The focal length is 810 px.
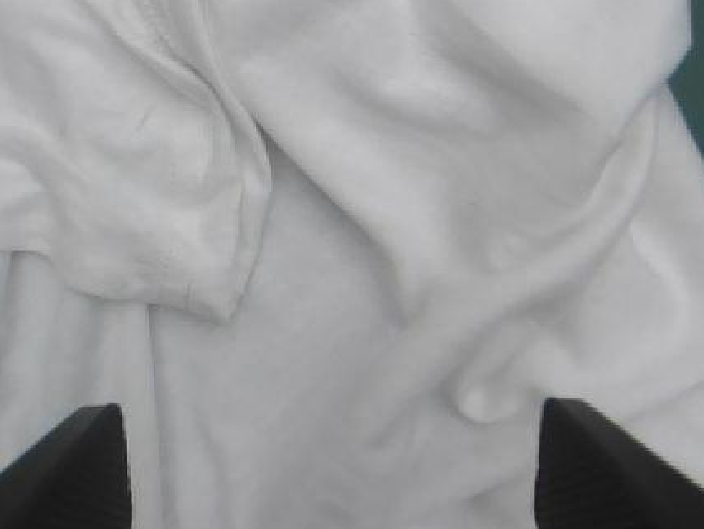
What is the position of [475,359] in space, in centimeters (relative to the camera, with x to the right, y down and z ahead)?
(3.6, 2.8, 24.4)

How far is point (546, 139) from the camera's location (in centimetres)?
23.8

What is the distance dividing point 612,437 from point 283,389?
0.149 meters

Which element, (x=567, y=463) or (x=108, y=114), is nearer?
(x=567, y=463)

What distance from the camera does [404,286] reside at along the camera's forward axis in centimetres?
24.1

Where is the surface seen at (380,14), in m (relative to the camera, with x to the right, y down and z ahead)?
(0.008, -0.072, 0.234)

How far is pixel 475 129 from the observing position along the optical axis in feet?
0.779

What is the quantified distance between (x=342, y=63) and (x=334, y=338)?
80mm

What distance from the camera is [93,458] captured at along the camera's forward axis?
0.104 meters

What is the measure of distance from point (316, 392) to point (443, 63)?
0.103 meters

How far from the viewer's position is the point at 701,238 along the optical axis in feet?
0.789

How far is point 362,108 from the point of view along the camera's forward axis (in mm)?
237

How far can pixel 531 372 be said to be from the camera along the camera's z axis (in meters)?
0.244

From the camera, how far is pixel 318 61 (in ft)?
0.772

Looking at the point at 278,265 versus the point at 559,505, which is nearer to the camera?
the point at 559,505

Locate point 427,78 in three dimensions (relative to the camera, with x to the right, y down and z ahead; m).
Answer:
(0.022, -0.054, 0.236)

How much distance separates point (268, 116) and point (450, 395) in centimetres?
9.8

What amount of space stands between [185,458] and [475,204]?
0.377 feet

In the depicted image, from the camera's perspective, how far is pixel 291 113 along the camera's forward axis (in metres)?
0.236

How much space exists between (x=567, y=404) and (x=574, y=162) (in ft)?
0.446

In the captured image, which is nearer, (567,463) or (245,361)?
(567,463)
